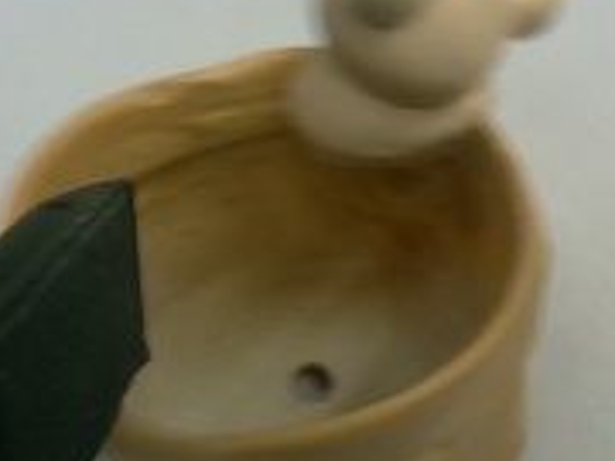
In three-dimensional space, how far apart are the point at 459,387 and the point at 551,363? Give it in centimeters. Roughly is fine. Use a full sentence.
Measured in 3D, the distance from the point at 459,387 to the point at 551,363 is 9 centimetres.

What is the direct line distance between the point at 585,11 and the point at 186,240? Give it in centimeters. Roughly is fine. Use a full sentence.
The vector from the point at 585,11 to the point at 186,240 has a length of 16 centimetres.

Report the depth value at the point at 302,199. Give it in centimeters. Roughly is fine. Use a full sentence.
The estimated depth of the point at 302,199 from the camera is 15 centimetres.

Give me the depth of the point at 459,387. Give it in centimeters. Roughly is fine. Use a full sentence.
The point at 459,387 appears at a camera distance of 9 centimetres.

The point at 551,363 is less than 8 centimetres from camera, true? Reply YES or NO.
NO.

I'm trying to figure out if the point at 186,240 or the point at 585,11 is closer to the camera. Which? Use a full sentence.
In this photo, of the point at 186,240 and the point at 585,11, the one closer to the camera is the point at 186,240.

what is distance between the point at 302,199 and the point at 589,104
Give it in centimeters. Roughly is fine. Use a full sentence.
The direct distance between the point at 302,199 and the point at 589,104 works out to 11 centimetres.

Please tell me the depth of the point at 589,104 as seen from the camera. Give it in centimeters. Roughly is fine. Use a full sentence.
From where the picture was taken, the point at 589,104 is about 21 centimetres away.

